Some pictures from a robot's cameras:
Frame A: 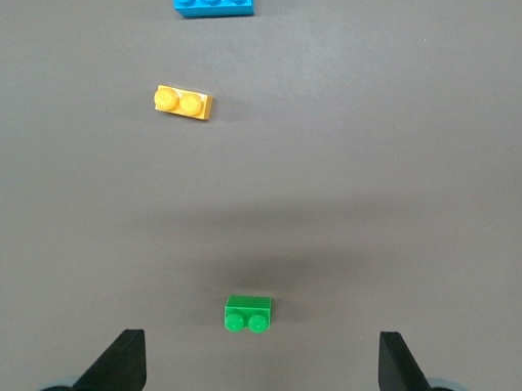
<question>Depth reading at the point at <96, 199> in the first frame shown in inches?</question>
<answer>roughly 22.6 inches</answer>
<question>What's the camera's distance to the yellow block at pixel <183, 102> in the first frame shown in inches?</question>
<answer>roughly 19.4 inches</answer>
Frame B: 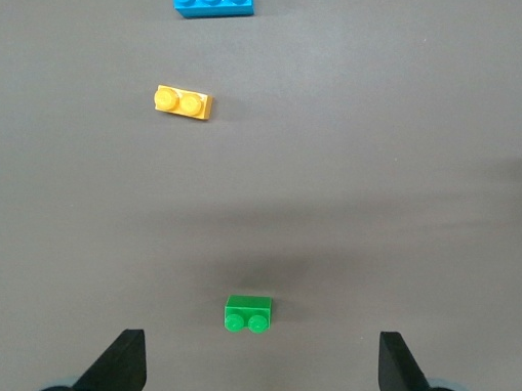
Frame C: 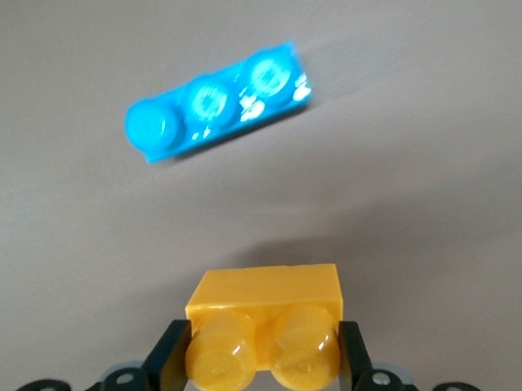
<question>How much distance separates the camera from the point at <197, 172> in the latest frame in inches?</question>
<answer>roughly 10.1 inches</answer>
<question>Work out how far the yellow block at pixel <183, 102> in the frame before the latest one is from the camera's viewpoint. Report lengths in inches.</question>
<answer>roughly 19.4 inches</answer>
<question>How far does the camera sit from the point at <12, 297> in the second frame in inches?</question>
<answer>roughly 24.1 inches</answer>
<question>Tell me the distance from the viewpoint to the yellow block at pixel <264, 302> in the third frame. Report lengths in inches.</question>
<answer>roughly 6.1 inches</answer>
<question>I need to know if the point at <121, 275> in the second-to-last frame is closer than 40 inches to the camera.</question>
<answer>yes</answer>
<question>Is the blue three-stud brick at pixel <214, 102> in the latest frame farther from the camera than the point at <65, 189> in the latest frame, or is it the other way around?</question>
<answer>the point at <65, 189> in the latest frame</answer>
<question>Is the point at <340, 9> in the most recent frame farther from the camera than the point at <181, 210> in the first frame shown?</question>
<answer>no</answer>
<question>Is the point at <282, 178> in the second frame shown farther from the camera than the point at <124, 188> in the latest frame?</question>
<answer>yes</answer>
